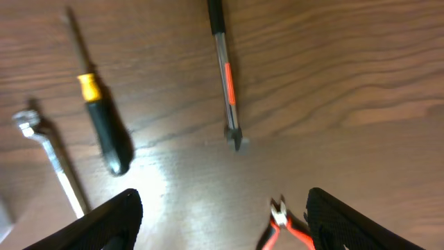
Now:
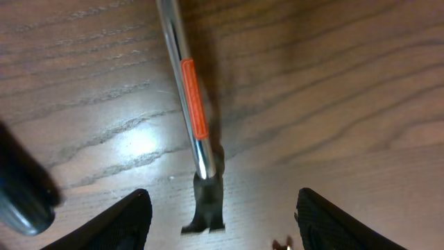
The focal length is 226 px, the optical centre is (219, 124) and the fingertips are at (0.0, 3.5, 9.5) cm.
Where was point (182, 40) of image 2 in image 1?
[226, 53]
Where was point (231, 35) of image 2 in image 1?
[246, 55]
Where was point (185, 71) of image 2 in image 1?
[226, 68]
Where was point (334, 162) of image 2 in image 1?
[307, 135]
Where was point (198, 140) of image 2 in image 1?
[230, 105]
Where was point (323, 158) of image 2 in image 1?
[300, 132]
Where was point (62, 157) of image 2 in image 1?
[140, 126]
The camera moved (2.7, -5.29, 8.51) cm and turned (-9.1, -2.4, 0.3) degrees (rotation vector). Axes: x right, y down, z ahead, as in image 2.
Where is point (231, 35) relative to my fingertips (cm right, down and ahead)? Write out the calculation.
Same point in image 1: (246, 55)
Lens distortion: small
Corrected for the turn = (246, 55) rotated by (9.1, 2.4, -0.3) degrees = (257, 13)
Shift in x = 257 − 231 = 26 px
Pixels from centre = 257 − 219 = 38 px
Depth = (focal length × move right − pixels from centre × move ahead) / shift = (226 × 2.7 − 38 × 8.51) / 26 = (610.2 − 323.38) / 26 = 286.82 / 26 = 11.0 cm
Right of the camera = (x − centre x) × depth / focal length = (231 − 219) × 11.0 / 226 = 0.6 cm
Down from the camera = (y − centre y) × depth / focal length = (35 − 124) × 11.0 / 226 = -4.3 cm
From the fingertips = (right, down, depth) − fingertips = (0.6, -4.3, 11.0) − (0.0, 3.5, 9.5) = (0.6, -7.8, 1.5) cm
Between the fingers? no
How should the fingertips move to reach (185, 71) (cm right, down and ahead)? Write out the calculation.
Same point in image 1: (226, 68)
Lens distortion: small
Corrected for the turn = (226, 68) rotated by (9.1, 2.4, -0.3) degrees = (236, 28)
Shift in x = 236 − 185 = 51 px
Pixels from centre = 236 − 219 = 17 px
Depth = (focal length × move right − pixels from centre × move ahead) / shift = (226 × 2.7 − 17 × 8.51) / 51 = (610.2 − 144.67) / 51 = 465.53 / 51 = 9.1 cm
Right of the camera = (x − centre x) × depth / focal length = (185 − 219) × 9.1 / 226 = -1.4 cm
Down from the camera = (y − centre y) × depth / focal length = (71 − 124) × 9.1 / 226 = -2.1 cm
From the fingertips = (right, down, depth) − fingertips = (-1.4, -2.1, 9.1) − (0.0, 3.5, 9.5) = (-1.4, -5.6, -0.4) cm
Between the fingers? no
